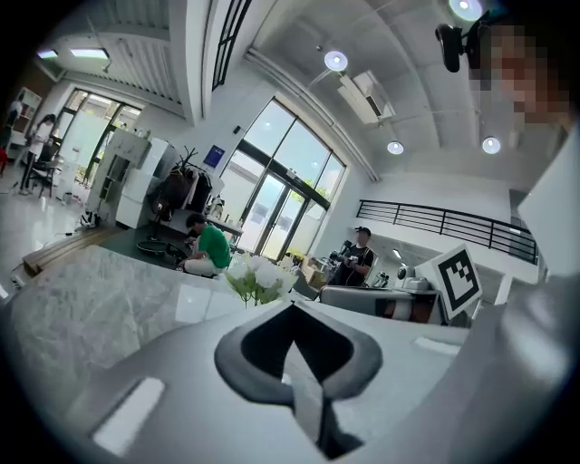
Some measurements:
Seen from the camera, of the point at (169, 292) and the point at (289, 220) the further one is the point at (289, 220).
Going straight from the point at (169, 268) to the point at (169, 292) covers 1.5 metres.
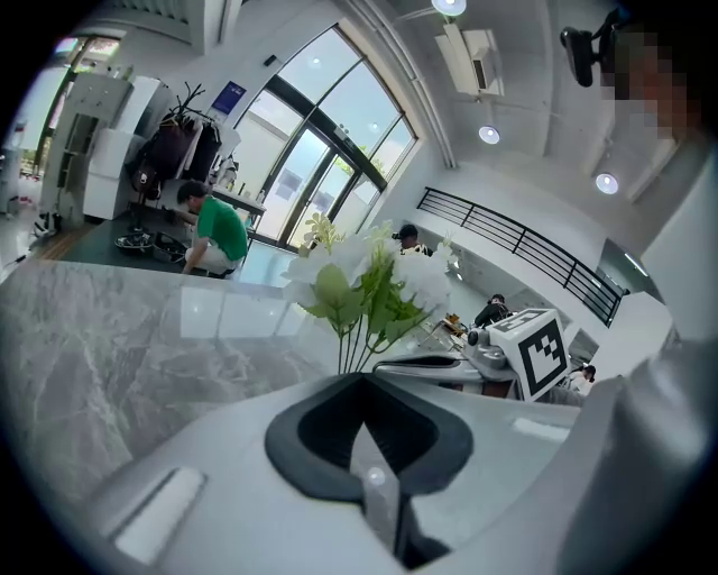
Seen from the camera, of the point at (402, 189) and the point at (318, 190) the further one is the point at (402, 189).
Going straight from the point at (491, 222) to the point at (402, 189) covers 2.4 metres.
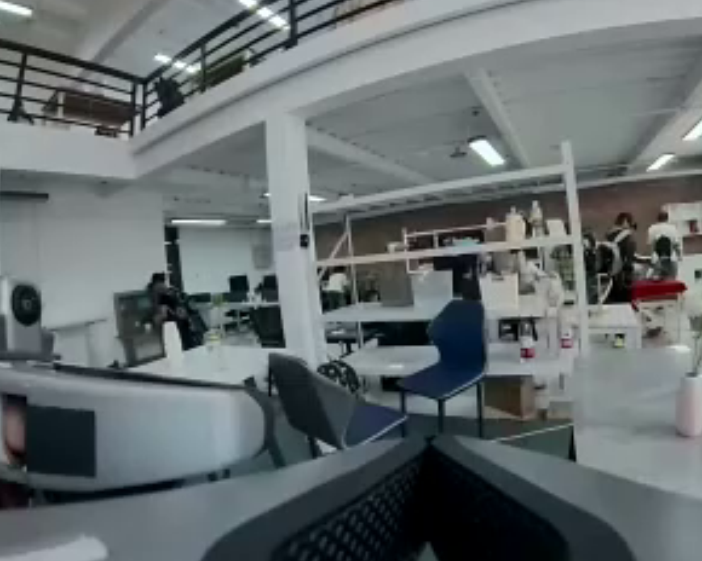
Seen from the camera, of the point at (432, 286) and the point at (565, 310) the further one is the point at (432, 286).
Going straight from the point at (432, 286) to the point at (127, 247) covers 4.8 metres.
